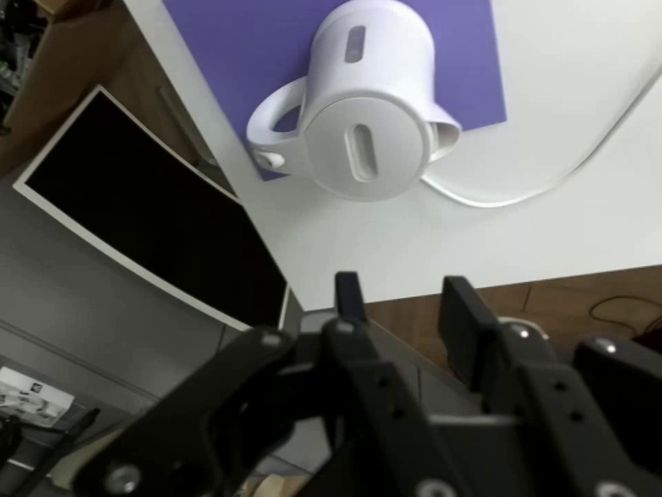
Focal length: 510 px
Prompt: how much behind point [17, 347] is point [34, 431]
In millimeters, please. Return JSON.
Response: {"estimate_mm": 210}

Prompt: Quick one: depth of the dark white-framed panel near [143, 214]? In millimeters, please. Return JSON.
Response: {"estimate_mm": 1246}

Prompt: Who's farther from the camera here, point [414, 199] or the kettle near [369, 69]? Return JSON.
Response: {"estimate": "point [414, 199]"}

Prompt: i need the depth for point [545, 163]
In millimeters, please. Return JSON.
Response: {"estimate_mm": 652}

Prompt: Which has the larger depth value, point [65, 473] or point [232, 36]? Return JSON.
Response: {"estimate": "point [65, 473]"}

Prompt: What's the camera depth reading for point [109, 353]? In millimeters, please. Return JSON.
Response: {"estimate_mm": 1163}

Prompt: Could you work out the distance between point [545, 163] and the dark white-framed panel near [143, 214]? In millimeters, please. Return JSON.
Response: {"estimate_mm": 947}

